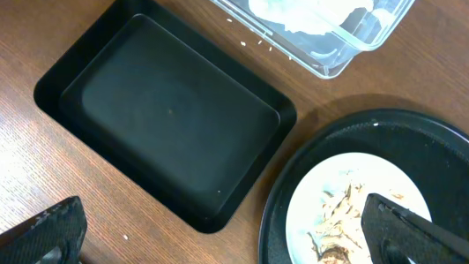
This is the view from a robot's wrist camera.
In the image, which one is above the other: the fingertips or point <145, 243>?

the fingertips

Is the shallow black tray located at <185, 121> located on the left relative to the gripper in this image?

yes

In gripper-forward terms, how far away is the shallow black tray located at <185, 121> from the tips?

about 25.8 centimetres

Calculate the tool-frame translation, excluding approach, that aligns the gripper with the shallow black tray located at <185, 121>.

5.3 centimetres left / 10.7 centimetres down

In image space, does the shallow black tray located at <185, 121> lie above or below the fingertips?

above

